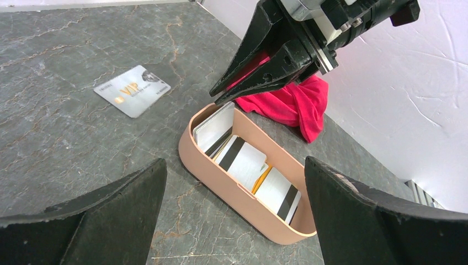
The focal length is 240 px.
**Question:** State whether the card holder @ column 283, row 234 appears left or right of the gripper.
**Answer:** Right.

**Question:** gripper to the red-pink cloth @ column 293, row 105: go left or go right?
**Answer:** Right.

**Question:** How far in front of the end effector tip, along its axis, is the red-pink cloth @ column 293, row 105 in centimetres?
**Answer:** 21.1 cm.

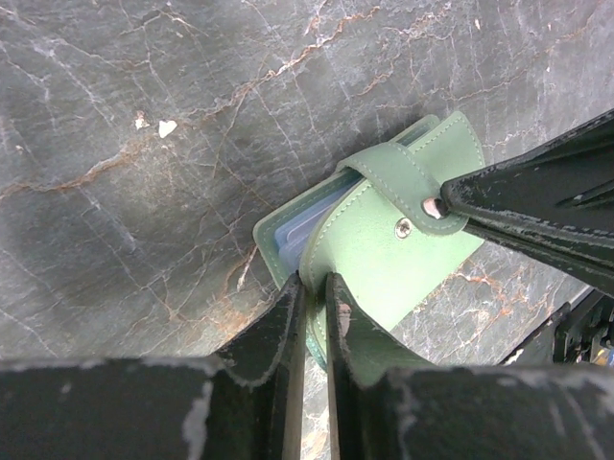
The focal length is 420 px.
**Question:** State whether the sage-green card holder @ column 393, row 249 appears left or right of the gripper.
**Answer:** Right.

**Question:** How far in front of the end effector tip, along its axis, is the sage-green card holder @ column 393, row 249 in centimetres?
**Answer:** 1.9 cm.

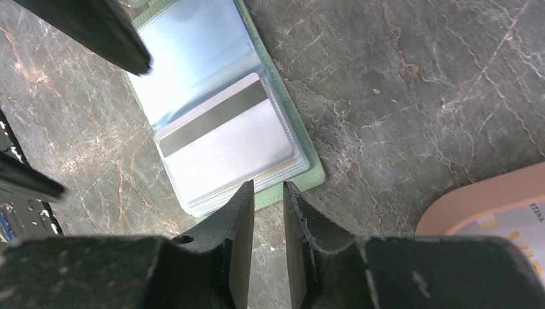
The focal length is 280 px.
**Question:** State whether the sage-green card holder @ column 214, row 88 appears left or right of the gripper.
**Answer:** Left.

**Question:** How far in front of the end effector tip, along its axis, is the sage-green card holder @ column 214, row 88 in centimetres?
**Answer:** 6.7 cm.

